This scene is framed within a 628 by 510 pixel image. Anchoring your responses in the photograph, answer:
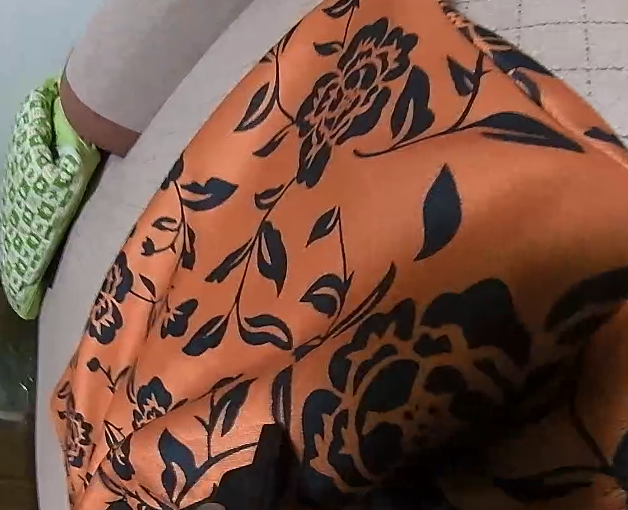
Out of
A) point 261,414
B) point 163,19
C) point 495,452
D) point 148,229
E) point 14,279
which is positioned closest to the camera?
point 495,452

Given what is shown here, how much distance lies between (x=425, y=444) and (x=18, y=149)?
0.92m

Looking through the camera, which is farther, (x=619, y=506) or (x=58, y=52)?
(x=58, y=52)

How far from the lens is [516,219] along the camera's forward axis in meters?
0.08

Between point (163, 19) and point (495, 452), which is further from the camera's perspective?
point (163, 19)

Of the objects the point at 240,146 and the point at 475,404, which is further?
the point at 240,146

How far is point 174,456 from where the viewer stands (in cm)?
12.5

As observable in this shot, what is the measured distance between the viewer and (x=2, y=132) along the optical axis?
823 mm

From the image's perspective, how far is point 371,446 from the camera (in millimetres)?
86

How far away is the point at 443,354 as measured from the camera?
0.08 m

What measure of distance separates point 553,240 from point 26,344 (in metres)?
1.48

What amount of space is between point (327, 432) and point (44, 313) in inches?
38.36

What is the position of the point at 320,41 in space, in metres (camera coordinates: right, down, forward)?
(0.003, -0.106, 0.172)

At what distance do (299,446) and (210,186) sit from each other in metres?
0.14

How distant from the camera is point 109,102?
601mm

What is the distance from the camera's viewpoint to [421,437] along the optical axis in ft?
0.27

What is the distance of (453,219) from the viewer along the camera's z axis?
0.299ft

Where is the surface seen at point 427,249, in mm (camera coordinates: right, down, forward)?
(28, -2, 95)

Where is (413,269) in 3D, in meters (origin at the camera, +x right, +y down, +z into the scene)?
(0.025, 0.003, 0.096)

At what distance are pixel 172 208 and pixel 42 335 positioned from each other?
808 mm

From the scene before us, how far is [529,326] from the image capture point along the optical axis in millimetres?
76

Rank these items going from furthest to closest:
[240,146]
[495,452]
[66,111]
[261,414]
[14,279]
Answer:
1. [14,279]
2. [66,111]
3. [240,146]
4. [261,414]
5. [495,452]

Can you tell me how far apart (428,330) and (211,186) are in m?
0.14
